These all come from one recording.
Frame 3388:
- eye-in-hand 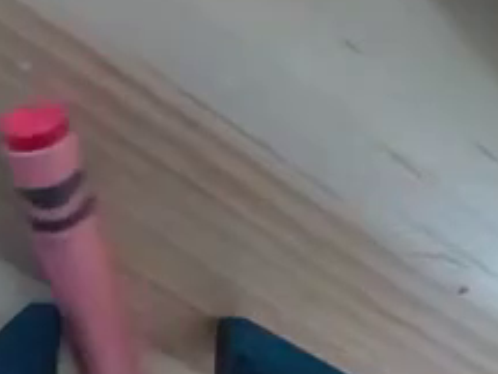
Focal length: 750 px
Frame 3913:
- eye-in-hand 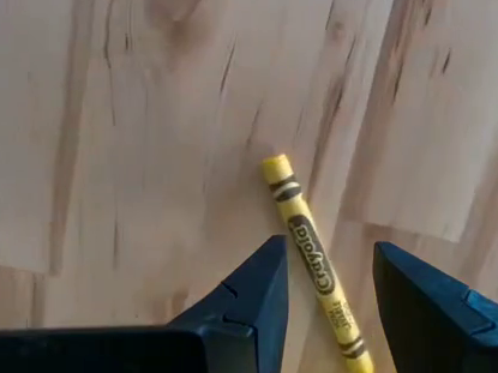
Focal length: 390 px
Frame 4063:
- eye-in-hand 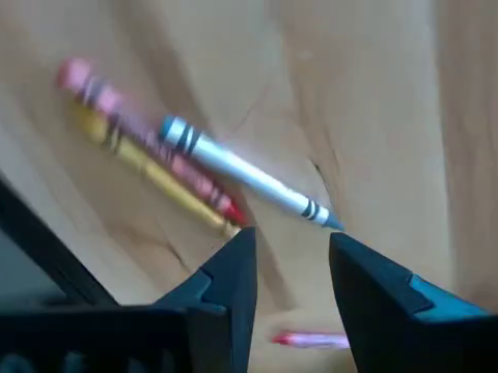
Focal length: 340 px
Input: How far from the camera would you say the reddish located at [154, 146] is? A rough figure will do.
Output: 6 in
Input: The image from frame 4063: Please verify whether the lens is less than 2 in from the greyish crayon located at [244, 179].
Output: no
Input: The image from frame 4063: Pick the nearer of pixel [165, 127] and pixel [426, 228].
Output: pixel [165, 127]
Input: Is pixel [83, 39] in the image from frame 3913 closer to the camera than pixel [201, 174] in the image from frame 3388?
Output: no
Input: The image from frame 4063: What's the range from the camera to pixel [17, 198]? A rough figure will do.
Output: 6 in
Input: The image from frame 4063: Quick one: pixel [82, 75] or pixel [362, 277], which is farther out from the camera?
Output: pixel [82, 75]
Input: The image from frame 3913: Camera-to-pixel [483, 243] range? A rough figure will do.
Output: 5 in
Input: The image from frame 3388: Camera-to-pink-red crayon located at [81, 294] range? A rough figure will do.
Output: 3 in
